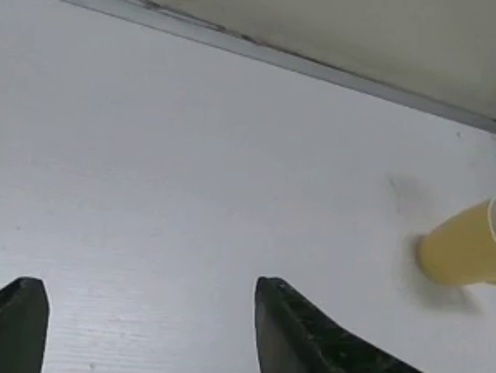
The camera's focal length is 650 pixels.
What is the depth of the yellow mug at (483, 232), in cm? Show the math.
True size: about 8.4 cm
Edge pixels: (483, 202), (483, 282)
Size in pixels = 282 - 202 = 80 px
Depth = focal length * true size / size in pixels = 650 * 8.4 / 80 = 68.2 cm
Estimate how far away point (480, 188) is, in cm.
83.5
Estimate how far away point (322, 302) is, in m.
0.617
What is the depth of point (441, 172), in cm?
80.4
